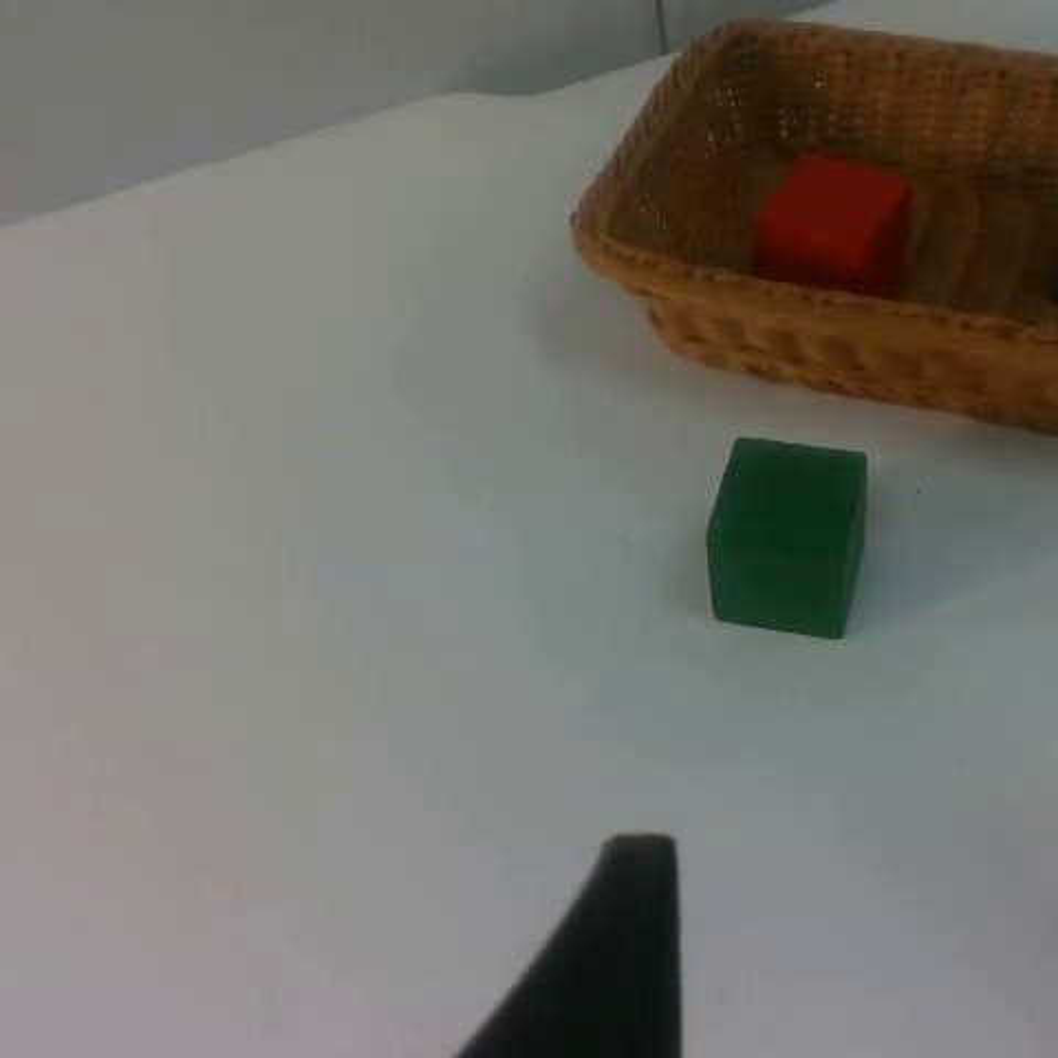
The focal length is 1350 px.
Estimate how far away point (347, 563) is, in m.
0.53
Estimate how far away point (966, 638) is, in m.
0.48
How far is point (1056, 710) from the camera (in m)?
0.46
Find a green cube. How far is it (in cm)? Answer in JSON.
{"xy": [785, 534], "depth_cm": 45.6}
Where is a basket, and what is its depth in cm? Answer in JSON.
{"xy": [948, 364], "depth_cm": 51.8}
